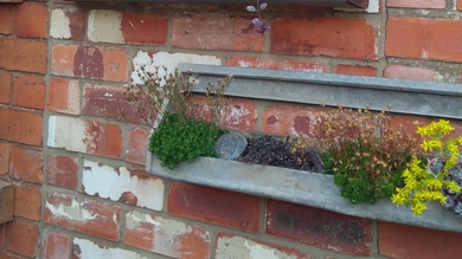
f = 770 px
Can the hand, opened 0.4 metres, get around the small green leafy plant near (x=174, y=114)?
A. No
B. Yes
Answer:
B
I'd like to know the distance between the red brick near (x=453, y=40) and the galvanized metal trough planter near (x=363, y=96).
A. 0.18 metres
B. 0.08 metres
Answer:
A
